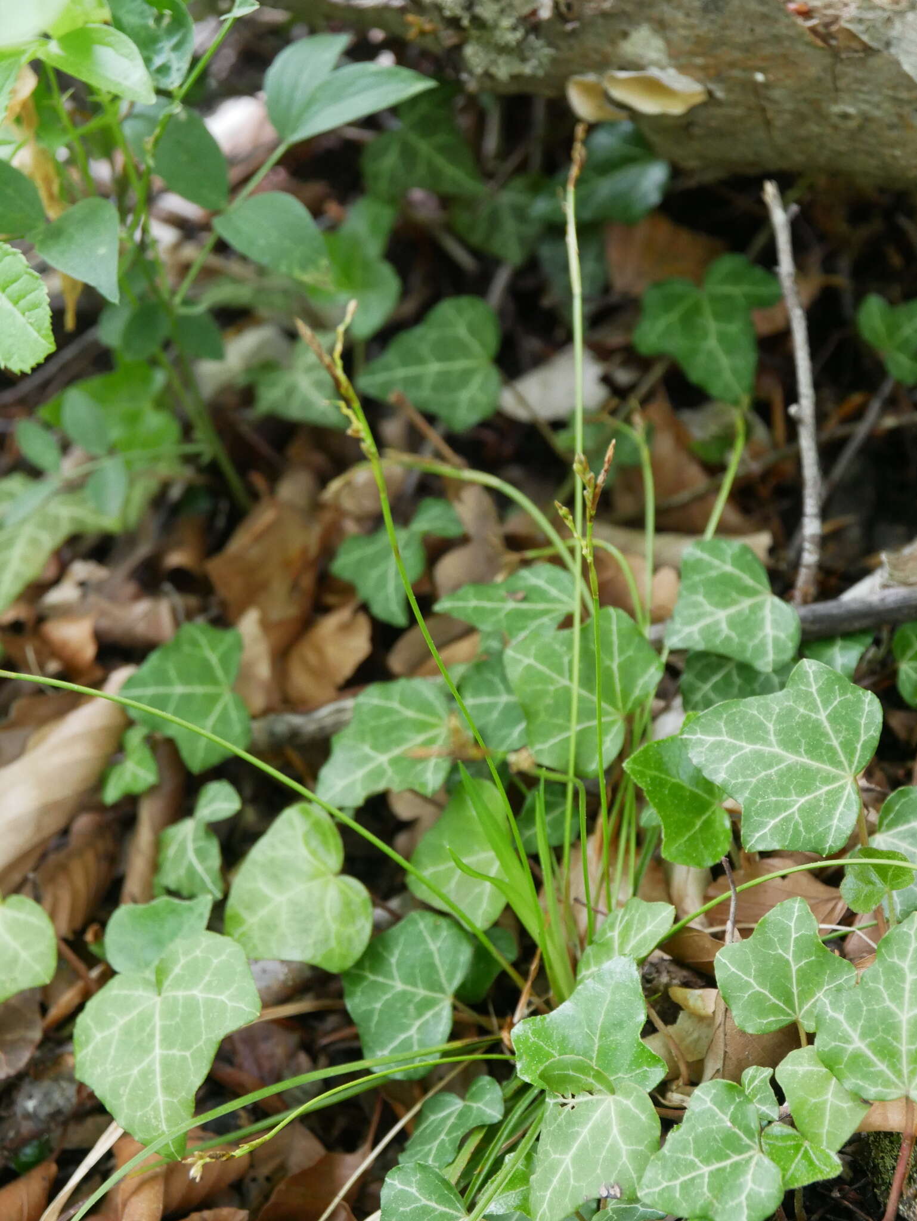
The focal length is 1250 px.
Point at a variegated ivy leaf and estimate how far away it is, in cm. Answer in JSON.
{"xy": [164, 1033], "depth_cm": 28.9}
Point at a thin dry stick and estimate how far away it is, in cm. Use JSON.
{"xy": [804, 400], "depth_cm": 34.1}
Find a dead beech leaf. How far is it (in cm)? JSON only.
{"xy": [656, 253], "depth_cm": 42.3}
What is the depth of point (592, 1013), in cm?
26.4
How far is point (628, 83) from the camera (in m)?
0.352
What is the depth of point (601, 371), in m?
0.425
